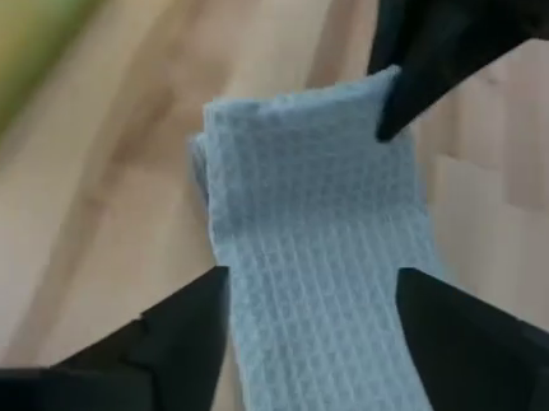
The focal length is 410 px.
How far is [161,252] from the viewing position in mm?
196

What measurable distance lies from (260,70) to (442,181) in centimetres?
12.6

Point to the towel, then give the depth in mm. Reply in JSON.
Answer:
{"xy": [311, 222], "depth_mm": 202}

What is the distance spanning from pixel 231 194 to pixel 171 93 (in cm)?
9.2

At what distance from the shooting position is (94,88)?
232 millimetres

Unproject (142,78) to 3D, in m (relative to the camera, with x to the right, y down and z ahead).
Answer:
(-0.076, -0.073, 0.239)

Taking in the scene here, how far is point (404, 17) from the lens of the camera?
0.544ft

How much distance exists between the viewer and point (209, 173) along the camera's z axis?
173 millimetres

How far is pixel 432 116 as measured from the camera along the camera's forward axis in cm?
25.5

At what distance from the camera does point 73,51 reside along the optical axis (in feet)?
0.79

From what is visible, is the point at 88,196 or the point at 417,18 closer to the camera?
the point at 417,18

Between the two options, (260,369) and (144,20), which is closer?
(260,369)

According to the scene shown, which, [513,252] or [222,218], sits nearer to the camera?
[222,218]

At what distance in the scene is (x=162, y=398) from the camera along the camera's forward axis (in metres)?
0.06

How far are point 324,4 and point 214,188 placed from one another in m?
0.18

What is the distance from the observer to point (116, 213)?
0.663ft

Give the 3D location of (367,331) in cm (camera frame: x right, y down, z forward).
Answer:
(4.3, 5.8, 18.8)

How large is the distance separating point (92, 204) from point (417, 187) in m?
0.16
